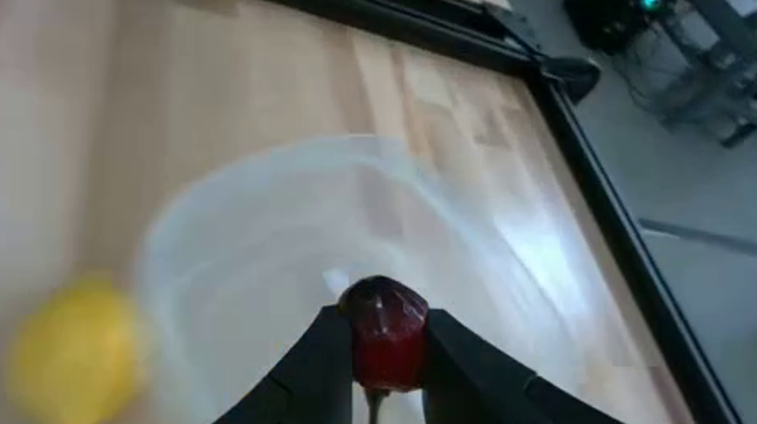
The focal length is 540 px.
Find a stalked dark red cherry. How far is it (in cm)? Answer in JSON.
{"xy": [384, 308], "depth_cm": 10.2}
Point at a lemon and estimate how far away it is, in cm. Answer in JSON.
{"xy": [73, 364], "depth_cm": 16.4}
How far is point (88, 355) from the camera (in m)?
0.166
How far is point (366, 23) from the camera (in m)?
0.419
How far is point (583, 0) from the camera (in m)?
3.214
